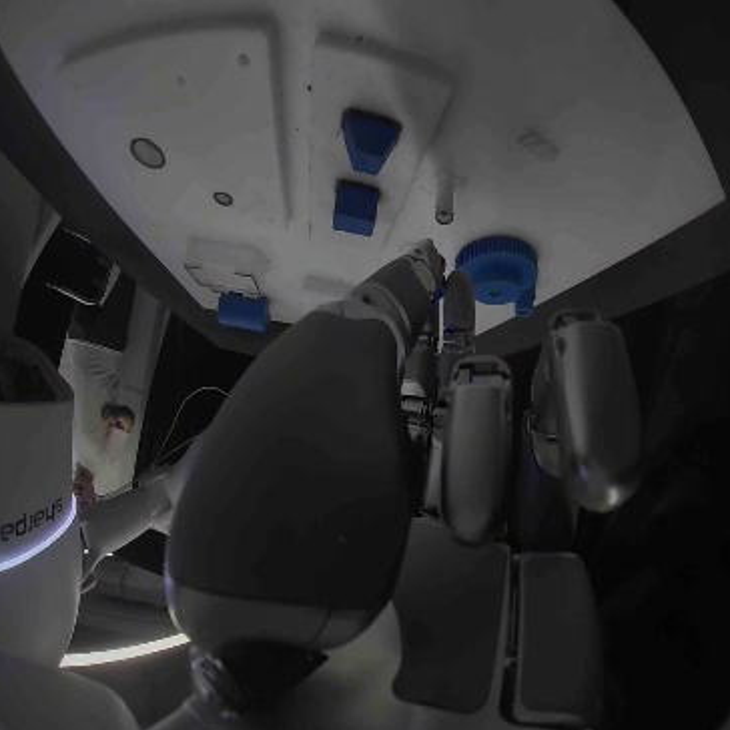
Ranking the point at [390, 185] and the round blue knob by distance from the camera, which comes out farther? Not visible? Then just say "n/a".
round blue knob
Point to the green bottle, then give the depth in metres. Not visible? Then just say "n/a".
n/a
